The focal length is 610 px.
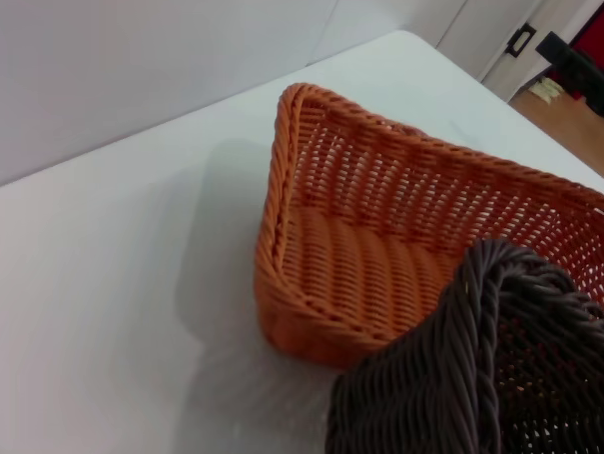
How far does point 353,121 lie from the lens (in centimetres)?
44.9

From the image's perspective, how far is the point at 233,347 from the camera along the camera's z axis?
15.00 inches

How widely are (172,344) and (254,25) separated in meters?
0.277

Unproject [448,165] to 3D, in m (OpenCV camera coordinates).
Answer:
(0.113, -0.047, 0.469)

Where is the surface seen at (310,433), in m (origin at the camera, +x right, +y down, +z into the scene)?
(0.005, 0.122, 0.360)

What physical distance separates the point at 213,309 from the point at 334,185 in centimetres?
14.0

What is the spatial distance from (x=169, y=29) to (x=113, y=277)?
17.6cm

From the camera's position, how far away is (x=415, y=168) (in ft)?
1.532

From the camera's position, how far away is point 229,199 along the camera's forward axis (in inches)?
18.48

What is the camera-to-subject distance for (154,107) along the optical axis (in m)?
0.485

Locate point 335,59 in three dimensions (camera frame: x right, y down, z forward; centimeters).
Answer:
(3.9, -19.1, 69.8)

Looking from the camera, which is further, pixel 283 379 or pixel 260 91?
pixel 260 91

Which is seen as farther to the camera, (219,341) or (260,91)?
(260,91)

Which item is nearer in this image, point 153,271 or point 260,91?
point 153,271

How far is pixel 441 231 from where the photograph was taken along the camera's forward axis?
19.35 inches

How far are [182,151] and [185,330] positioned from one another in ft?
0.553

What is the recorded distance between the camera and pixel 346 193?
47.1 centimetres

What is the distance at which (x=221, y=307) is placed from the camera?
39.8cm

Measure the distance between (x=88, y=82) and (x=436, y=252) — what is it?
289mm

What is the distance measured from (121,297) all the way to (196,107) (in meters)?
0.219

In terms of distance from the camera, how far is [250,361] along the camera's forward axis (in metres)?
0.378
